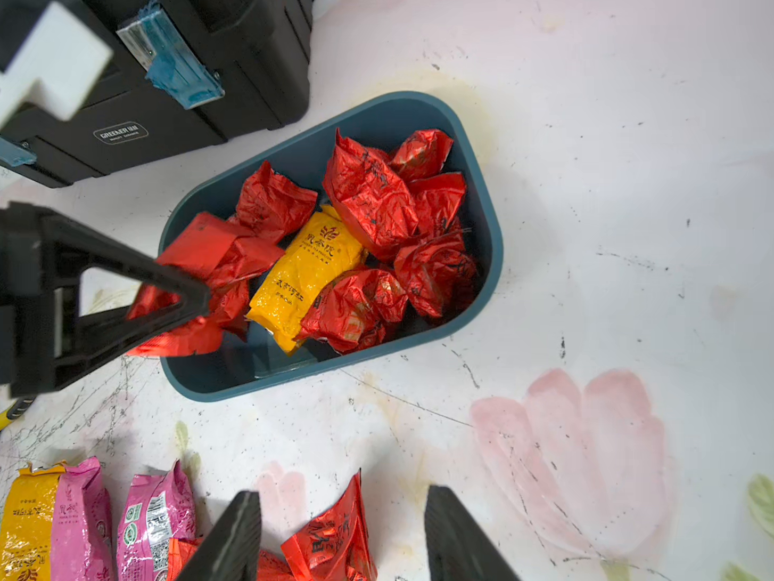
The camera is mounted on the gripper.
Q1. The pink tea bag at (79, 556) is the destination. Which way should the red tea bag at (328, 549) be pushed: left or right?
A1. Left.

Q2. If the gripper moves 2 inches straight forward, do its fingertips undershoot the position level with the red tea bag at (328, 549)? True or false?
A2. True.

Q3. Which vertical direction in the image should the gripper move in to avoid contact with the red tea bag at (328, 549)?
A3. Up.

